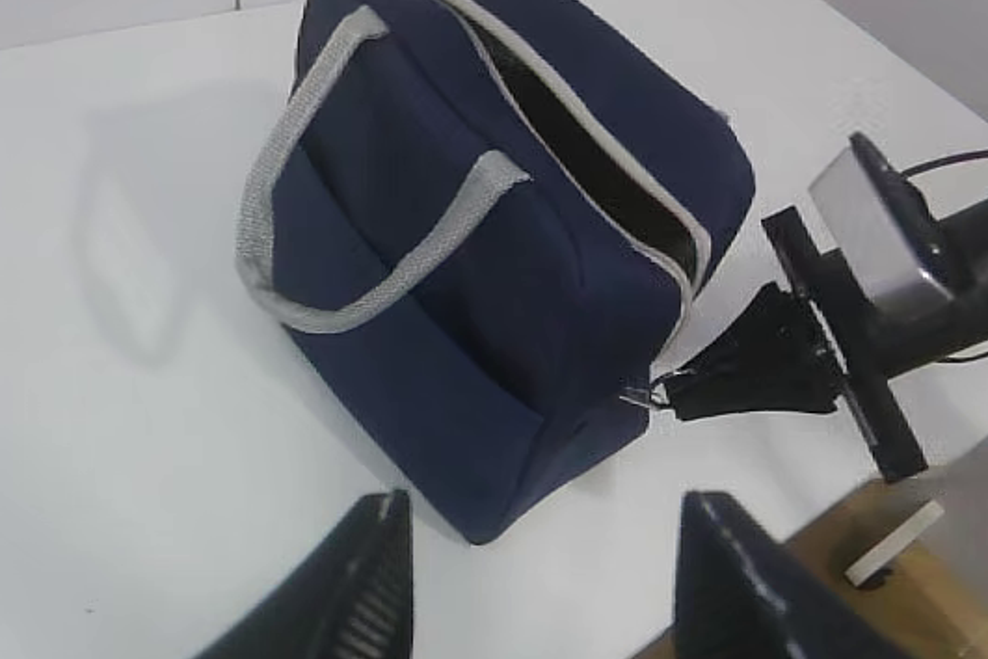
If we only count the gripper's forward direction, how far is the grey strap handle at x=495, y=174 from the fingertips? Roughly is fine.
Estimated 26 cm.
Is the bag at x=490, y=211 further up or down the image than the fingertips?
In the image, the bag at x=490, y=211 appears further up.
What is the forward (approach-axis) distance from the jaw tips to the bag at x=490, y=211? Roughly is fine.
27 cm in the pointing direction.
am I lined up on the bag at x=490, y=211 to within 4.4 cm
Yes
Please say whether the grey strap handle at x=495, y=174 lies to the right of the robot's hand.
No
